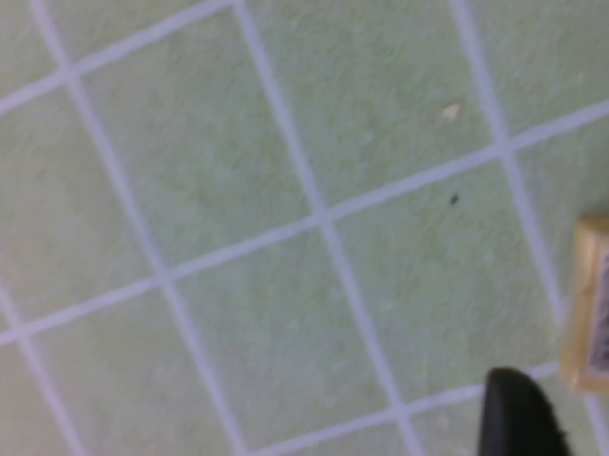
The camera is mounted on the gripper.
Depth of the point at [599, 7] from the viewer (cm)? approximately 14.1 cm
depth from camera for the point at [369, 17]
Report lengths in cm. approximately 14.8 cm
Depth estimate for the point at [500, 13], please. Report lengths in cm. approximately 14.4 cm
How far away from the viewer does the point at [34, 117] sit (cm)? approximately 16.5 cm
